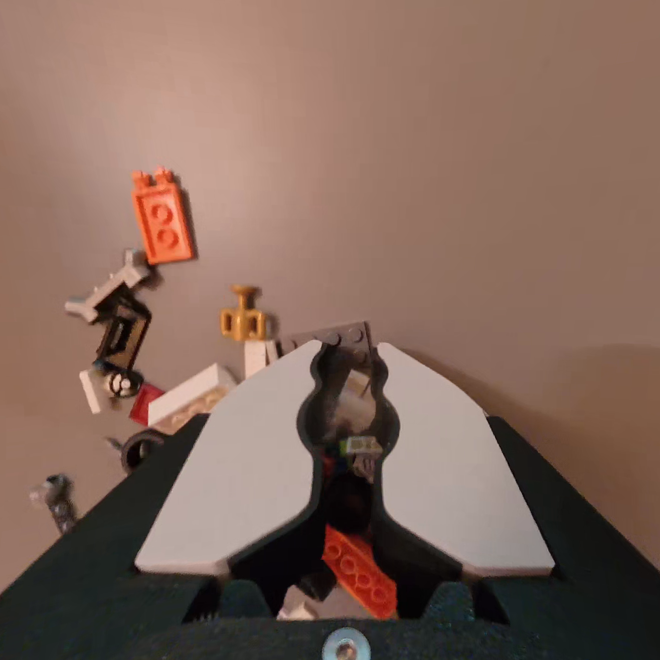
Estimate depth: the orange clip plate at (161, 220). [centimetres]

15.0

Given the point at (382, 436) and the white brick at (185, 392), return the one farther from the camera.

white brick at (185, 392)

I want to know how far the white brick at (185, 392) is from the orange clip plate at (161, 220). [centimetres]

6.1

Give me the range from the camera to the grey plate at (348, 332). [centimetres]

14.7

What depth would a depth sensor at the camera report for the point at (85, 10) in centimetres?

15.1

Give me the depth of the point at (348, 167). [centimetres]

14.3

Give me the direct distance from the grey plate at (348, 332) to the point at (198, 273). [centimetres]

5.9

